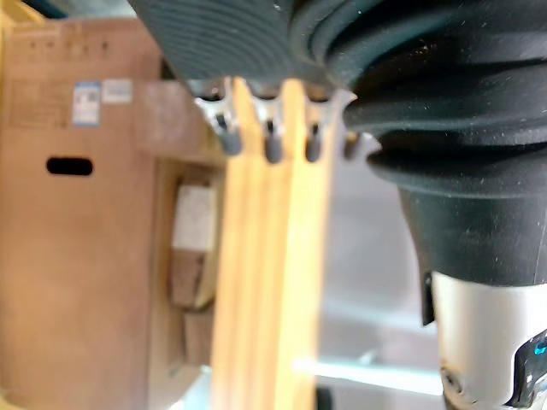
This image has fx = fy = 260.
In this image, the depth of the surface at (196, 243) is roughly 43.2 cm.
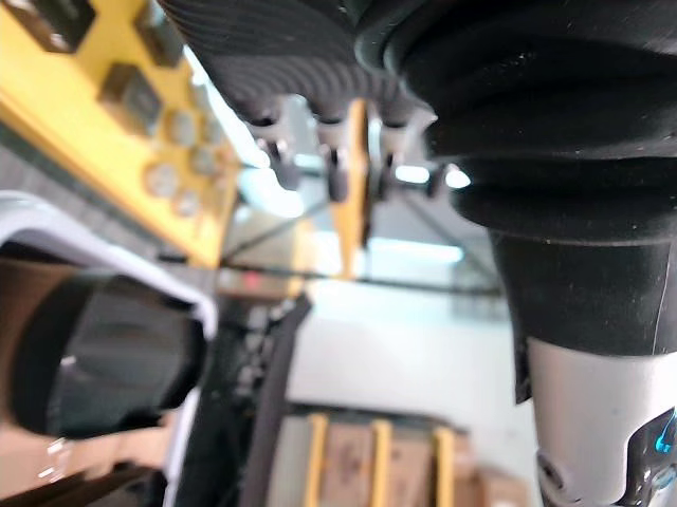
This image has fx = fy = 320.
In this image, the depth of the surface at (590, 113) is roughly 4.7 cm.
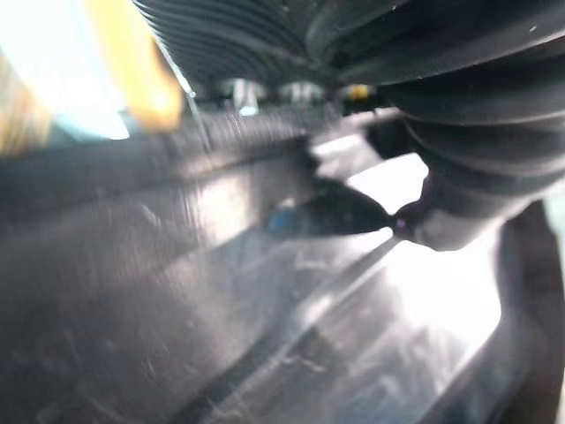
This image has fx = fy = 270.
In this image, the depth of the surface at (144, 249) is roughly 9.6 cm.
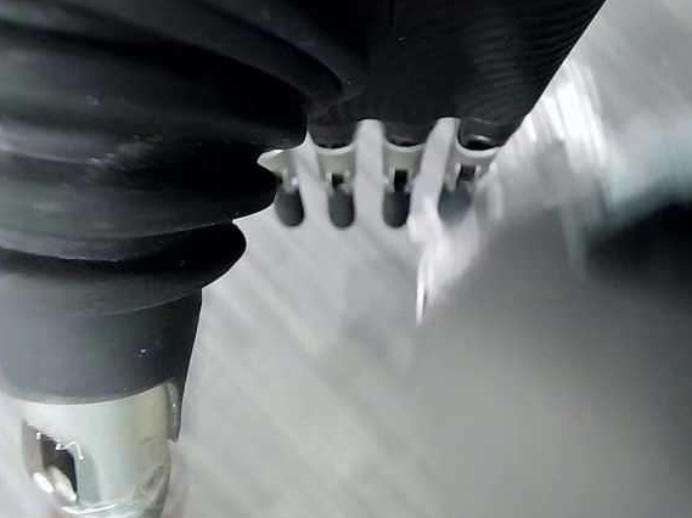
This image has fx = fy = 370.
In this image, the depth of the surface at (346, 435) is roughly 74.3 cm.
